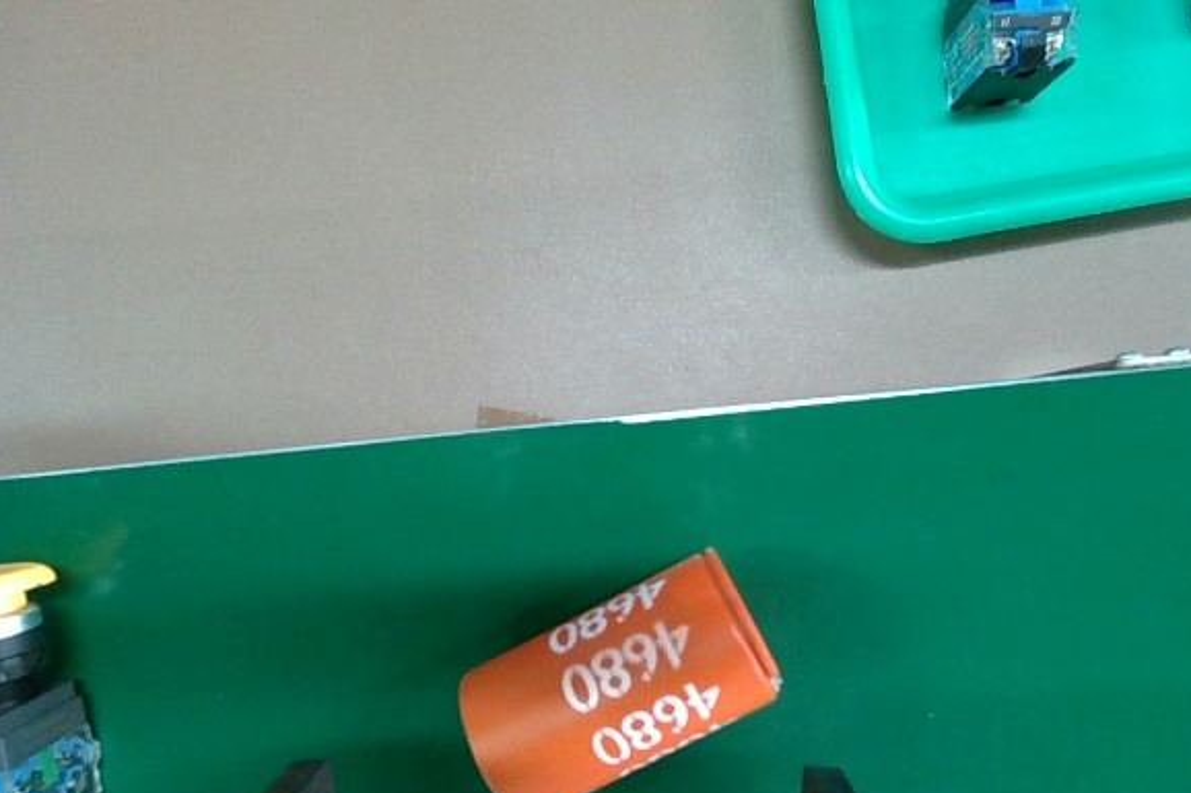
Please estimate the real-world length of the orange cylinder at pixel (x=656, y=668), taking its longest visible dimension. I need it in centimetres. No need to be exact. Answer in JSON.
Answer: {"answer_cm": 7}
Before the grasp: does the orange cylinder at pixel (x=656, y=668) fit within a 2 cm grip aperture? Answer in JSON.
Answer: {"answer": false}
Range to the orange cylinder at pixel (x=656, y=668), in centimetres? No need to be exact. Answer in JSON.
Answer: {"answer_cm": 19}
